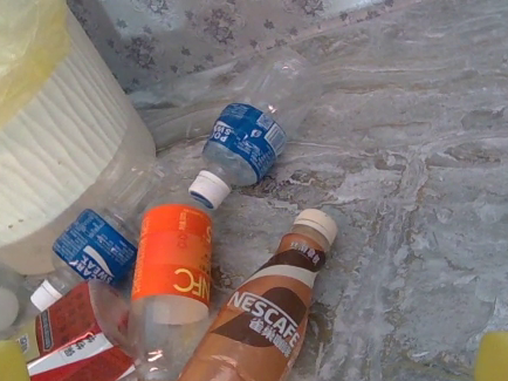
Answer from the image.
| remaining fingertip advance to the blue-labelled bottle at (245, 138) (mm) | 297 |
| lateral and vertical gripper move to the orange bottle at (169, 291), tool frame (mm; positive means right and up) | -54, -131 |
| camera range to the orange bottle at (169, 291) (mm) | 319 |
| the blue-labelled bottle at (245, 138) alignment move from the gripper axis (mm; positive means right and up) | -1, -57 |
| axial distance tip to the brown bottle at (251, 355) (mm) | 130 |
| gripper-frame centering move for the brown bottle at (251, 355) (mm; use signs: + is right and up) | 2, -132 |
